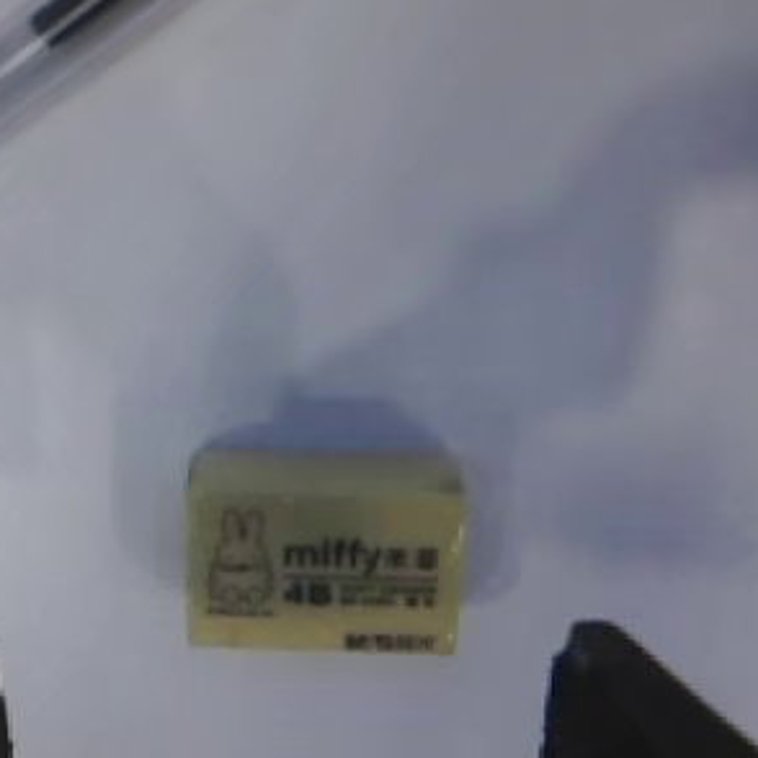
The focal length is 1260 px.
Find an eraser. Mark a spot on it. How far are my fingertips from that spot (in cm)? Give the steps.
Where the fingertips would meet: at (265, 665), depth ≈ 12.1 cm
Eraser: at (326, 555), depth ≈ 14.4 cm
Forward = object depth - fingertip depth = 14.4 - 12.1 = 2.3 cm
Right of the fingertips ≈ 0.7 cm
Down from the fingertips ≈ -0.8 cm
Total distance = √(forward² + right² + down²) = √(2.3² + 0.7² + (-0.8)²) = 2.5 cm
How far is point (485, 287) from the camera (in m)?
0.144
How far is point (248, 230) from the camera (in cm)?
14.4
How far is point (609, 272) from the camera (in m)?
0.143
